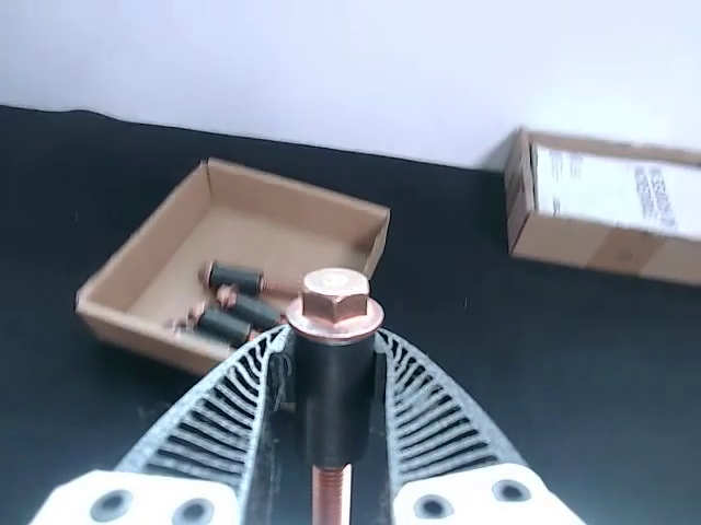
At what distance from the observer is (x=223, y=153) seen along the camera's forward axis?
0.48m

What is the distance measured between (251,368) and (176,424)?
0.93 inches

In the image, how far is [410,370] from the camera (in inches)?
4.37

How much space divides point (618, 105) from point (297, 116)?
0.28 meters

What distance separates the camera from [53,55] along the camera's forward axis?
0.46m

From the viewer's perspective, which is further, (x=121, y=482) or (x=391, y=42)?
(x=391, y=42)

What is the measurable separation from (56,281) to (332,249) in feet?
0.68

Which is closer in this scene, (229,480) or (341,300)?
(229,480)

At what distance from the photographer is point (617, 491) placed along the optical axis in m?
0.29

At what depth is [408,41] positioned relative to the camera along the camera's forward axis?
1.316 ft

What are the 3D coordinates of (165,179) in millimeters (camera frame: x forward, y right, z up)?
(448, -160, 67)

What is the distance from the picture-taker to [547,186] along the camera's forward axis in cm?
40.3

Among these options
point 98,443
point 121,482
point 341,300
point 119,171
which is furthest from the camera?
point 119,171

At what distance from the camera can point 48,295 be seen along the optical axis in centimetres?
36.1

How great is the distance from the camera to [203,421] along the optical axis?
0.09 meters

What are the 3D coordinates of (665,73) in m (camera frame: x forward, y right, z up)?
(0.389, 0.251, 0.141)

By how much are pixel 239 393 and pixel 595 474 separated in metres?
0.28

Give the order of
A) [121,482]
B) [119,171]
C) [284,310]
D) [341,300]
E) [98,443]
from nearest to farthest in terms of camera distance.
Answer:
[121,482] < [341,300] < [98,443] < [284,310] < [119,171]

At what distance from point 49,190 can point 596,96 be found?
0.47 meters

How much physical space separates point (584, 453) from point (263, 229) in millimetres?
277

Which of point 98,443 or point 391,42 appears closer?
point 98,443

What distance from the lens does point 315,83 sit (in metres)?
0.44

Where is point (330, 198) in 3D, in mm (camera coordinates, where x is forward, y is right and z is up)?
(382, -11, 43)
